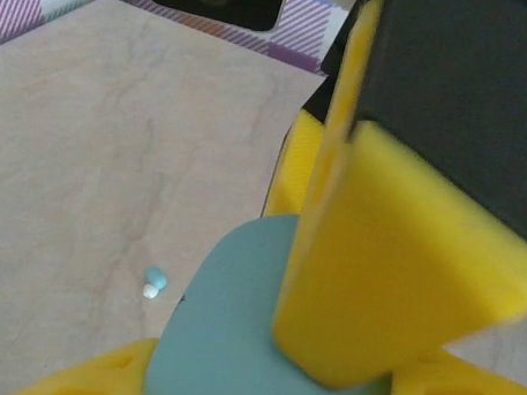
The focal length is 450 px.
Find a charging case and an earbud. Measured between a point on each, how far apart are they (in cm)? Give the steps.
Charging case: pixel (247, 390), depth ≈ 6.8 cm
Earbud: pixel (153, 285), depth ≈ 37.5 cm
Difference across the image ≈ 9.8 cm
Depth difference = 37.5 − 6.8 = 30.7 cm
Distance = √(difference across the image² + depth difference²) = √(9.8² + 30.7²) = 32.2 cm
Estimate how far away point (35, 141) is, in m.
0.483
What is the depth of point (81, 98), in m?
0.549
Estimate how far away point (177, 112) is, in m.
0.561
